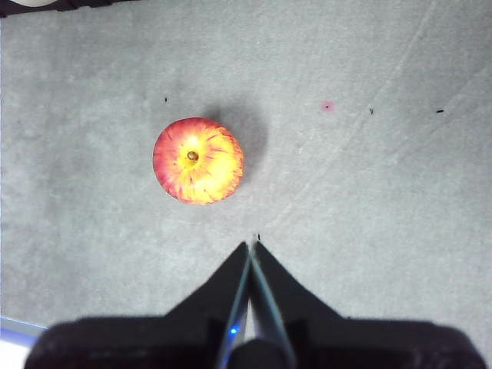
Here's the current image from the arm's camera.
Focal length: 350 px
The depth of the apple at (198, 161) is 11.1 inches.
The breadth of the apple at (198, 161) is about 3.0 inches.
